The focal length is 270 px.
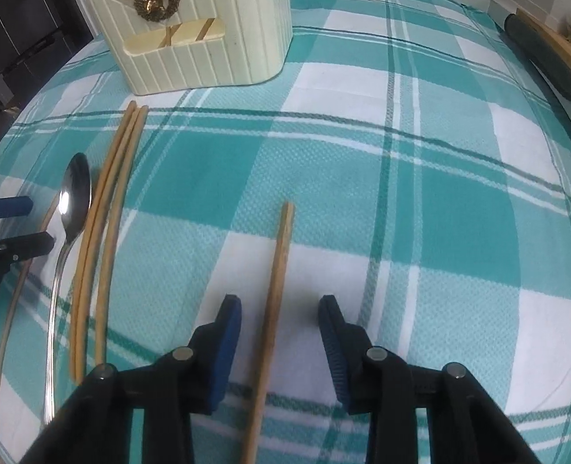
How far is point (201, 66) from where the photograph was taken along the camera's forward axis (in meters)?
0.182

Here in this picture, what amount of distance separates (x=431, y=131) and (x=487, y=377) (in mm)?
162

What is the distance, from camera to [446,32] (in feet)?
0.806

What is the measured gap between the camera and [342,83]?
0.192m

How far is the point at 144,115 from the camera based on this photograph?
191 millimetres

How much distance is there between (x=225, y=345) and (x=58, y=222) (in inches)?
7.03

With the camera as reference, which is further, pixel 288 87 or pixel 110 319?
pixel 288 87

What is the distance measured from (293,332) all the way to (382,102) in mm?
171

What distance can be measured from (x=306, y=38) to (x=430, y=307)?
27.1 centimetres

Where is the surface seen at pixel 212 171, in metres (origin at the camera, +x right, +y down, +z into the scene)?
(-0.046, -0.038, 0.162)

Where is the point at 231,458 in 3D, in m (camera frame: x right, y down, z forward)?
(-0.025, 0.107, 0.093)

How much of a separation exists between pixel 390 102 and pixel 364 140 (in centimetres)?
5.1

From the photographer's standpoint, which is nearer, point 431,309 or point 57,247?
point 431,309

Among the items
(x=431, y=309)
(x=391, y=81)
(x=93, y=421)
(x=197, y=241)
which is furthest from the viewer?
(x=391, y=81)

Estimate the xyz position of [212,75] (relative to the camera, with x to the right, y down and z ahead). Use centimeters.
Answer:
(-6.0, -12.9, 19.1)

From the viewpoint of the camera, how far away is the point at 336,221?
0.141 meters

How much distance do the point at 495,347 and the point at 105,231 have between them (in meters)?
0.242

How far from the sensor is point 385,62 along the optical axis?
0.674ft

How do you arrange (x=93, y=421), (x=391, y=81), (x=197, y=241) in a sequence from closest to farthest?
(x=93, y=421), (x=197, y=241), (x=391, y=81)

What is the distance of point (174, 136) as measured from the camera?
180 millimetres

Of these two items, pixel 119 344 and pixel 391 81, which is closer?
pixel 119 344

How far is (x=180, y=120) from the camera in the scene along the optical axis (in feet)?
0.616

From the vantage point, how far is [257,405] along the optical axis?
0.105 metres
